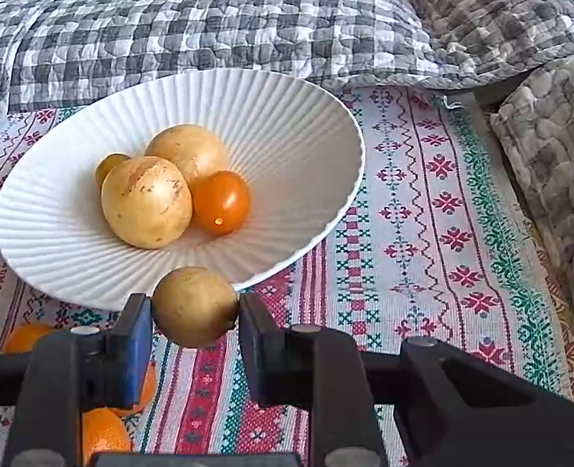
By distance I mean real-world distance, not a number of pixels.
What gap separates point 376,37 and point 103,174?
21.7cm

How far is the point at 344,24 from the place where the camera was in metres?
0.383

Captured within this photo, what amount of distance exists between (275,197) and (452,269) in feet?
0.345

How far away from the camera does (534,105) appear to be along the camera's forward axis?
0.301 meters

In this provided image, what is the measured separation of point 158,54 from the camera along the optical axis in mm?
401

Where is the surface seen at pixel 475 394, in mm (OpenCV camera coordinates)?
(32, 27, 84)

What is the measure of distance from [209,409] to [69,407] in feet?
0.537

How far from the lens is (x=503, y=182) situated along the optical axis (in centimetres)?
30.7

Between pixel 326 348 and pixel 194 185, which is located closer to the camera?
pixel 326 348

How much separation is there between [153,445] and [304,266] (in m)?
0.119

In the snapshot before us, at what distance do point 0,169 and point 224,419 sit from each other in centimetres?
28.0

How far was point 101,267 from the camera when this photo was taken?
26.0cm

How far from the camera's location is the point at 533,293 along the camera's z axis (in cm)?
23.5

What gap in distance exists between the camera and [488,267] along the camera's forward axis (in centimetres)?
26.5

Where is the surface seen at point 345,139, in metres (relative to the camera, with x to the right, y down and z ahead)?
(0.033, -0.051, 0.291)

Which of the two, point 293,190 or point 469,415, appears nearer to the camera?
point 469,415

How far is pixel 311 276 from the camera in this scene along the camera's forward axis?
10.75 inches

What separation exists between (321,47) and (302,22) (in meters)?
0.035

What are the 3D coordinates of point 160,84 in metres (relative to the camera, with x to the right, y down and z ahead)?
(-0.089, -0.107, 0.365)

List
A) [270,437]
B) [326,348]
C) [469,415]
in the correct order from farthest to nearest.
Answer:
[270,437]
[326,348]
[469,415]

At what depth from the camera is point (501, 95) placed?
0.342m

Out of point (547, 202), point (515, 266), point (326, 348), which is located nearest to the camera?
point (326, 348)

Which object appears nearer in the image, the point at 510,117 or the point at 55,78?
the point at 510,117
